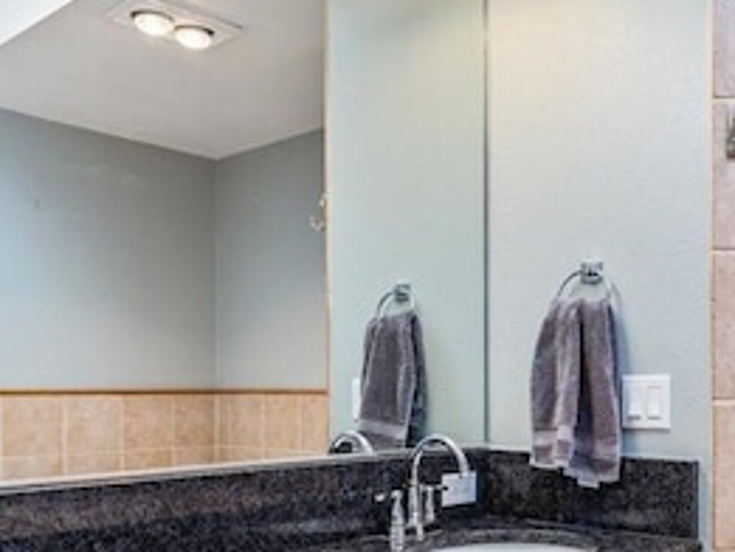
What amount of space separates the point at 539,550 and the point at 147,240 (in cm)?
104

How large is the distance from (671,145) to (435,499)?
0.99 metres

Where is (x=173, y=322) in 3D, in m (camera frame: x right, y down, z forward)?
(-0.35, 0.09, 1.60)

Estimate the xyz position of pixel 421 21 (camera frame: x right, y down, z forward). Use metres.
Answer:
(0.15, -0.64, 2.23)

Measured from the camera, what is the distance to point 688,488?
1.70 meters

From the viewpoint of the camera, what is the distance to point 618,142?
6.33 feet

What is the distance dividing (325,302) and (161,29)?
0.63m

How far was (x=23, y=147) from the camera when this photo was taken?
58.5 inches

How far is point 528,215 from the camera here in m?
2.11

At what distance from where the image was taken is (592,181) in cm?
198

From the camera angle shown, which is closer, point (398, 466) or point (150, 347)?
point (150, 347)

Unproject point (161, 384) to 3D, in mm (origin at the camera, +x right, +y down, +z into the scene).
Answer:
(-371, 207, 1575)

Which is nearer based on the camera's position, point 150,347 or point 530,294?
point 150,347

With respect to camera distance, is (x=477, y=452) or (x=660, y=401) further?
(x=477, y=452)

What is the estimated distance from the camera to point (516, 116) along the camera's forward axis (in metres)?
2.17

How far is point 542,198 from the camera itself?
2.08 m

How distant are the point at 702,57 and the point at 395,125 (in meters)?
0.75

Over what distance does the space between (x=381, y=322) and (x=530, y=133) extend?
61 cm

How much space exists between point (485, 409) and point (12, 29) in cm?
133

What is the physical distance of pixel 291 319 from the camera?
5.94ft

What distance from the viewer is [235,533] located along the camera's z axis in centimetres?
160
